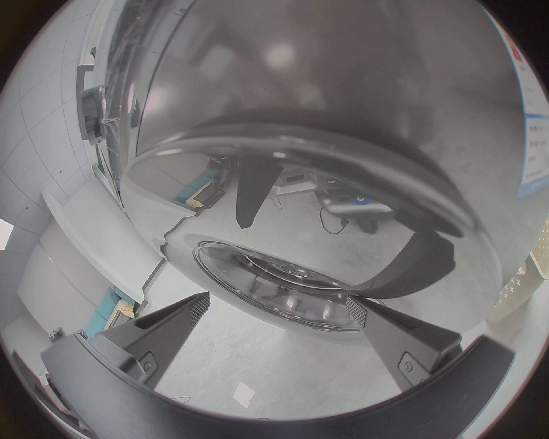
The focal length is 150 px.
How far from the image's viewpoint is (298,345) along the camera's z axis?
508mm

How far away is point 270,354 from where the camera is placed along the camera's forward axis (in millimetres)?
529

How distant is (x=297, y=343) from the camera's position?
20.42 inches

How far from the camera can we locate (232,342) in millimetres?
666

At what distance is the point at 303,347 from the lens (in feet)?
1.619

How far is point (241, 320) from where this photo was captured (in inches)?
29.06

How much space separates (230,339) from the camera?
677mm

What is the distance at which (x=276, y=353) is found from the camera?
521 millimetres

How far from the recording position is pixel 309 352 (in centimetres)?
46.1
